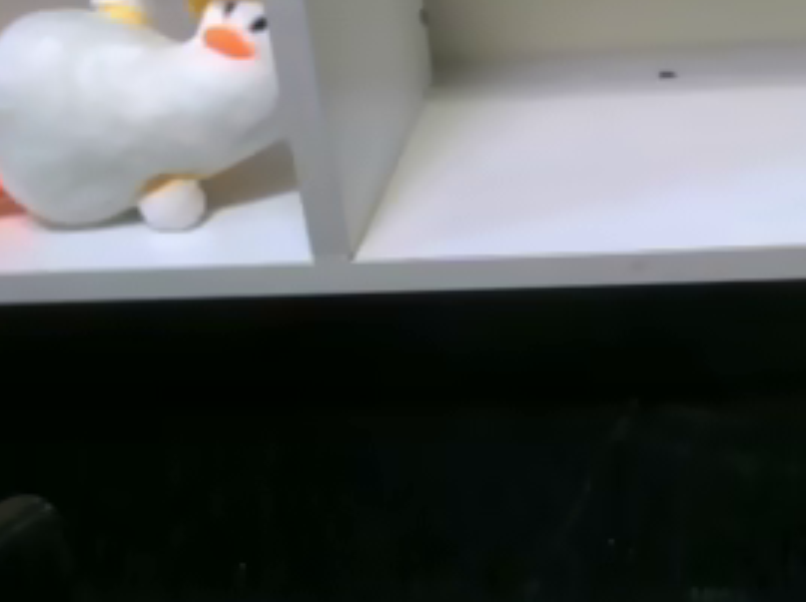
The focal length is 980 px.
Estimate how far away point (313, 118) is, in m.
0.297
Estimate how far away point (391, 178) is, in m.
0.372
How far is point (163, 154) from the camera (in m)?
0.337
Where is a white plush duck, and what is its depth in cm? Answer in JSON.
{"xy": [127, 112], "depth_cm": 33.0}
